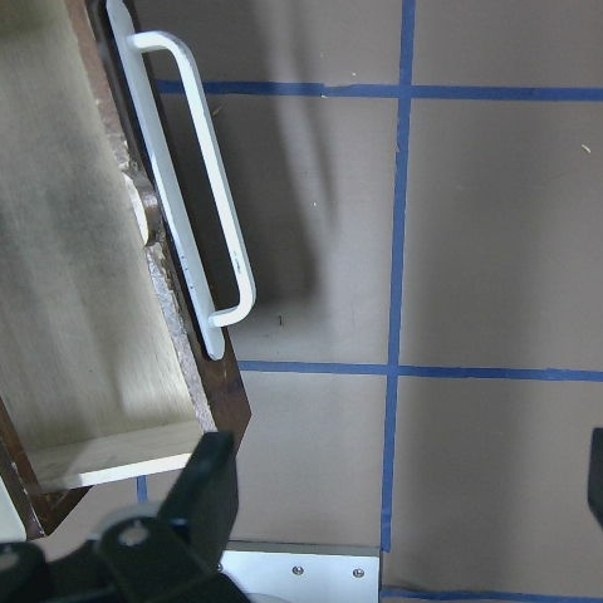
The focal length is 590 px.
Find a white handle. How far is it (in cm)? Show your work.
Position in the image: (131, 44)
Opposite edges: (149, 31), (233, 322)
Span in the image = sqrt((233 - 149)^2 + (322 - 31)^2) = 303 px
Physical span: about 17.2 cm
Distance from the camera = focal length * physical span / span in the image = 590 * 17.2 / 303 = 33.5 cm
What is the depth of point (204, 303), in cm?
35.1
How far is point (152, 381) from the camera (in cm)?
41.5
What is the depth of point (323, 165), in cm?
48.2
